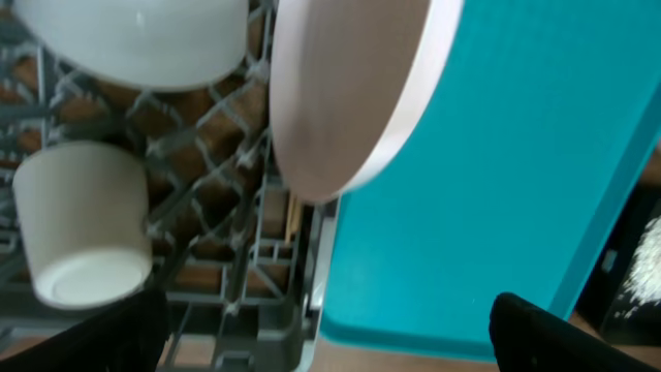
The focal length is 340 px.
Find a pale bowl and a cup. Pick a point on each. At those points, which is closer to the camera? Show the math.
Pale bowl: at (134, 37), depth ≈ 15.4 cm
Cup: at (79, 223), depth ≈ 18.4 cm
Depths: 15.4 < 18.4
Closer: pale bowl
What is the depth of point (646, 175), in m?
0.359
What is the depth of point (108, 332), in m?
0.070
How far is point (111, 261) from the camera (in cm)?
18.5
